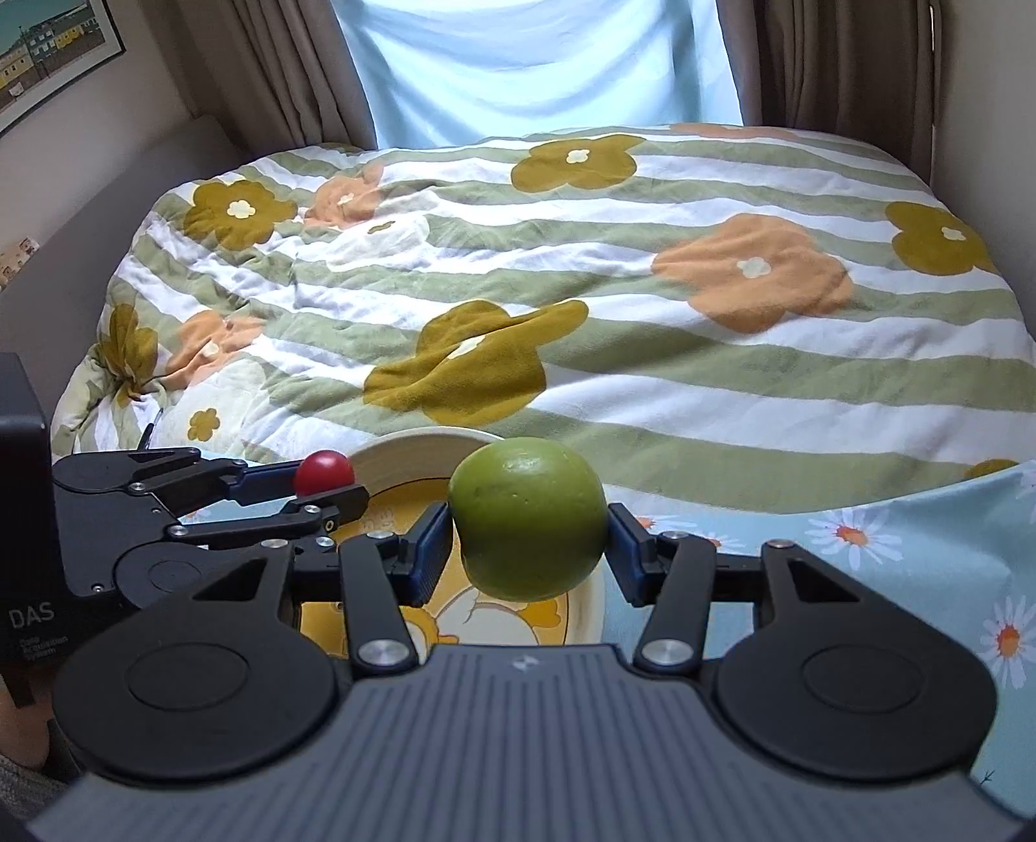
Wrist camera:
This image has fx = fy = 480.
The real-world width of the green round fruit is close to 0.040 m.
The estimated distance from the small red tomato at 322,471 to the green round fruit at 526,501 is 0.142 m.
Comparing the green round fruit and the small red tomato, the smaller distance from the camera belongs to the green round fruit.
